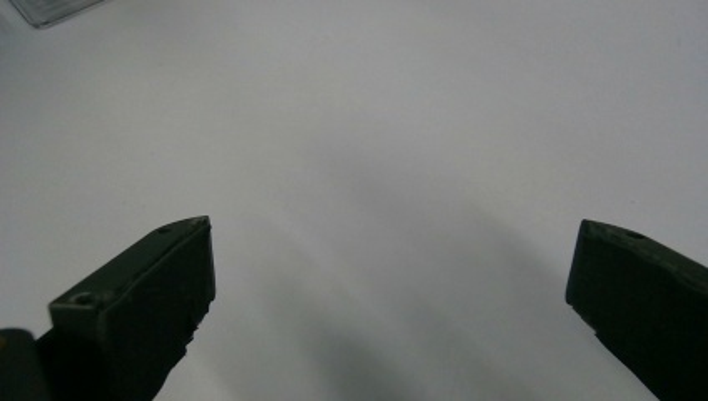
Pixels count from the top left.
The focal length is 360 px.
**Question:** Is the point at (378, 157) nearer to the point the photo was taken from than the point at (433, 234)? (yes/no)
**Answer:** no

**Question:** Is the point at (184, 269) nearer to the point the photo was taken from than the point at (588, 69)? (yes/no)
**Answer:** yes

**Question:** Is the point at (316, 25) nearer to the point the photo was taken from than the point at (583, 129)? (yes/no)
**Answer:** no

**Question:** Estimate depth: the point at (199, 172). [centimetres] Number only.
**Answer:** 17.7

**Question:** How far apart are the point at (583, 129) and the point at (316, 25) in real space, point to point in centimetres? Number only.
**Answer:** 17.1

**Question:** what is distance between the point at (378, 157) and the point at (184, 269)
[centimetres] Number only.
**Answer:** 11.6

